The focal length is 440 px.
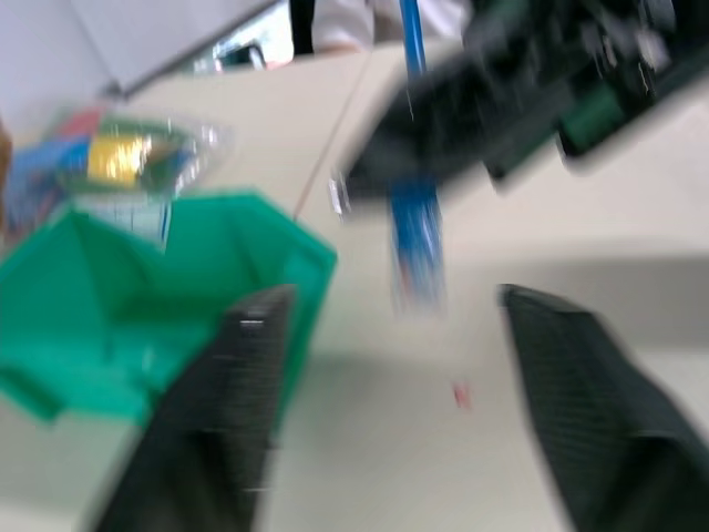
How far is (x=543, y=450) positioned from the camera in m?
0.081

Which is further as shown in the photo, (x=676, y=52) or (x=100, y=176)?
(x=100, y=176)

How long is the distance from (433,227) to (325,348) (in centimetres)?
14.7

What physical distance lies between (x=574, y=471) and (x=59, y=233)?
28.6 cm

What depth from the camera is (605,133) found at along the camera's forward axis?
0.112 meters

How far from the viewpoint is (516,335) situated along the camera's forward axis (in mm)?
96

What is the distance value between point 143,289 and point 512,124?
0.270 m

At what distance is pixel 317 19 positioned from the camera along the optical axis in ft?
2.809

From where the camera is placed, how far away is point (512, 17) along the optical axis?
11.6 centimetres

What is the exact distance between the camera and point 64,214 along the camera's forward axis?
0.851 feet

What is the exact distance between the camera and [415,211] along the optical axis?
113mm

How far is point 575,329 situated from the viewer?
0.073 metres

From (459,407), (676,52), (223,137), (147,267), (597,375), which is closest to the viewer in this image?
(597,375)

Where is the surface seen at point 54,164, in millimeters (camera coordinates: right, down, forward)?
(-235, -81, 340)

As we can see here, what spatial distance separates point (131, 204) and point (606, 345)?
25.5 cm

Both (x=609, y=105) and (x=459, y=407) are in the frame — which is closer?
(x=609, y=105)

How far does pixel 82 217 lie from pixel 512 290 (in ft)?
0.864

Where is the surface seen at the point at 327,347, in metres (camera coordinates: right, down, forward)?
(-0.015, 0.044, 0.244)

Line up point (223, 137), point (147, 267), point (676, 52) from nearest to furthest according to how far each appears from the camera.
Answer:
point (676, 52) < point (147, 267) < point (223, 137)

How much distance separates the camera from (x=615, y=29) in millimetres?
102

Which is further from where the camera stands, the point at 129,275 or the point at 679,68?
the point at 129,275

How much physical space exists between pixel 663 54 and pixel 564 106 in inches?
0.92

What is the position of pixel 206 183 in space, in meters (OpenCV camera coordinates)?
(-0.138, -0.079, 0.409)
